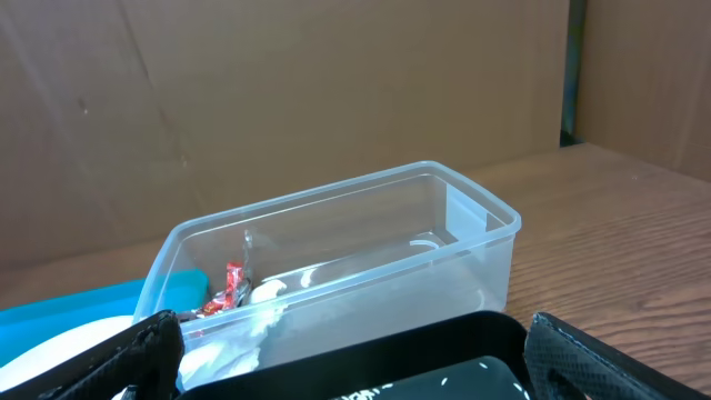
<question>How far does the surface at 534,82 lie from the point of view of this shot (centimeters)? A rough figure will do. Leave out the unit.</question>
<answer>62</answer>
<question>how about the surface at 71,88, is it farther than 21 cm from the camera</question>
<answer>yes</answer>
<question>From where this photo was taken, how far away is the surface at 600,173 (centimeters)? A rough figure will do. Leave out the unit.</question>
<answer>55</answer>
<question>I'd like the distance from the camera to the surface at 392,148. (Unit: centimeters) A rough figure will do. Leave out the unit.</question>
<answer>62</answer>
<question>The surface at 90,37 closer than the surface at 494,380?</question>
<answer>no</answer>
